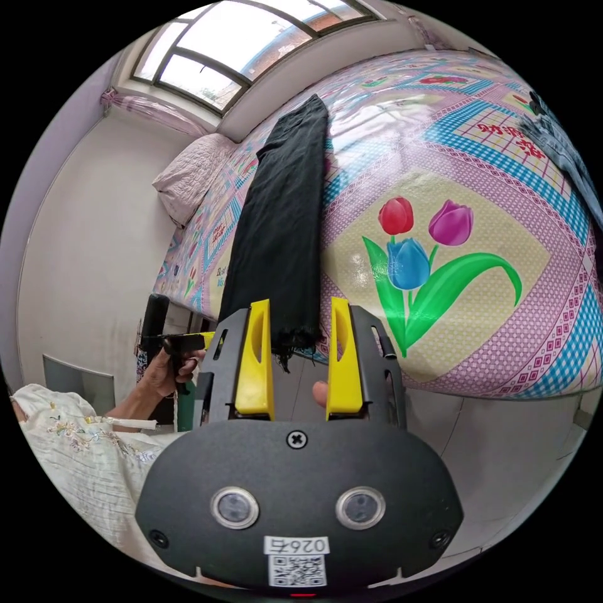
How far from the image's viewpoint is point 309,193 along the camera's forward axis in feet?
0.861

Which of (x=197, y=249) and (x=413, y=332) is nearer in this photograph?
(x=413, y=332)

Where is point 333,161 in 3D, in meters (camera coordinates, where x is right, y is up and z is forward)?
(0.062, 0.275, 0.265)

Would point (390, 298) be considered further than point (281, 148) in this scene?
No

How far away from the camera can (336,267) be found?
8.47 inches

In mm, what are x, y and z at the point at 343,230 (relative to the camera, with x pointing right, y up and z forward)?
(56, 100, 217)

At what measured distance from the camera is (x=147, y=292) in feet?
5.652

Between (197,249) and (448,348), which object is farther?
(197,249)

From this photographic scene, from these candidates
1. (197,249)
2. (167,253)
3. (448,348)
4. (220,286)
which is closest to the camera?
(448,348)

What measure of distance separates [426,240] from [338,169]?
208 mm

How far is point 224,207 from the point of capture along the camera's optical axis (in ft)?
2.257

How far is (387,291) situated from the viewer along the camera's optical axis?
0.169 m

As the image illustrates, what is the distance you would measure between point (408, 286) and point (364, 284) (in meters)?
0.048

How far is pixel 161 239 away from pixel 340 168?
2.390 m

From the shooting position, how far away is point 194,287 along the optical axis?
0.650 m

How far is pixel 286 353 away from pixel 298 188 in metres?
0.286

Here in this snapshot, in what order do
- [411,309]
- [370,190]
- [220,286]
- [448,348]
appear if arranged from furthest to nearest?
[220,286]
[370,190]
[411,309]
[448,348]

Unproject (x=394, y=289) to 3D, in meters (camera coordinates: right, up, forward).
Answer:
(0.095, 0.017, 0.165)

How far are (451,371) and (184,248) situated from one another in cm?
167.3

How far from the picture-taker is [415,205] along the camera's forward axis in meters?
0.156

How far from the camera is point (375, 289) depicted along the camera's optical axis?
0.583 feet

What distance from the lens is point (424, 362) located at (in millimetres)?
128

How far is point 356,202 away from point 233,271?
29.0 cm
